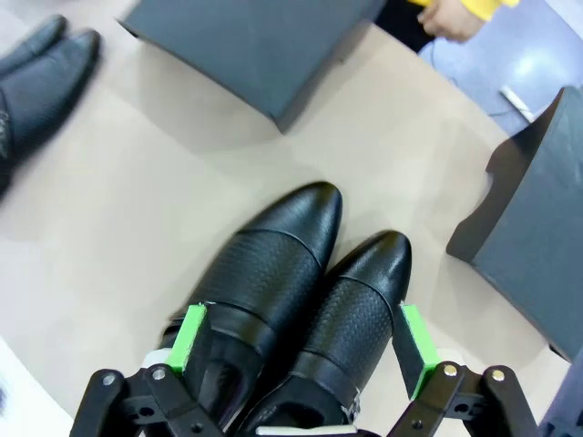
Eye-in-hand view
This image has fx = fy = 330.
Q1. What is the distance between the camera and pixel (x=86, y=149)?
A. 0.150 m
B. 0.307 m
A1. B. 0.307 m

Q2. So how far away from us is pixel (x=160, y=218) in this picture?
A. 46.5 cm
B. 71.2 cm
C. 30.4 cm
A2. C. 30.4 cm

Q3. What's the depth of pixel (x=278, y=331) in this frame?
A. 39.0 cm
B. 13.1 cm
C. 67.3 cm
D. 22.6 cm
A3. D. 22.6 cm

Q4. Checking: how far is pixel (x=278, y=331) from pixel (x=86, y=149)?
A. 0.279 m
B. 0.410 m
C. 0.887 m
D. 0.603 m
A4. A. 0.279 m

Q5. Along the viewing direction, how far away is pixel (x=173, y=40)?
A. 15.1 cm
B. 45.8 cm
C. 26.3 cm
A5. C. 26.3 cm

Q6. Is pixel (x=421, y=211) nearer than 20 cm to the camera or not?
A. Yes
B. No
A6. B. No

